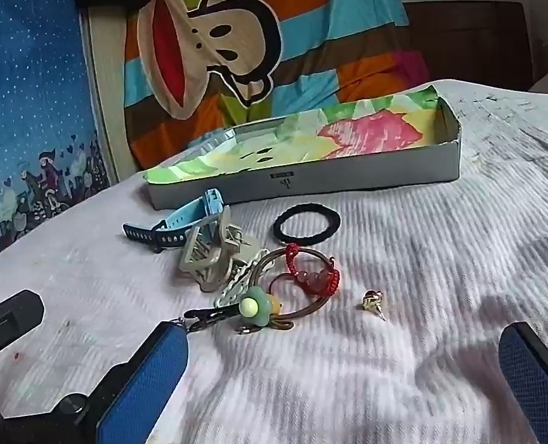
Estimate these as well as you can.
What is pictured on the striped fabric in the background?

It has a cartoon monkey face on it.

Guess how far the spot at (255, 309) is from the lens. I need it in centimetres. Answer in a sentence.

The spot at (255, 309) sits about 21.6 cm away.

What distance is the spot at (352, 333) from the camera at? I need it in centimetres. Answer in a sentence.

The spot at (352, 333) sits about 19.8 cm away.

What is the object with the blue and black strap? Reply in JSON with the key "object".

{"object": "wristwatch"}

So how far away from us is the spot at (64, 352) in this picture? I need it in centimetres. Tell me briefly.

About 20.8 cm from the camera.

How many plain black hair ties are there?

There is one plain black hair tie.

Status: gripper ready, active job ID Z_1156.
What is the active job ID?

The active job ID is Z_1156.

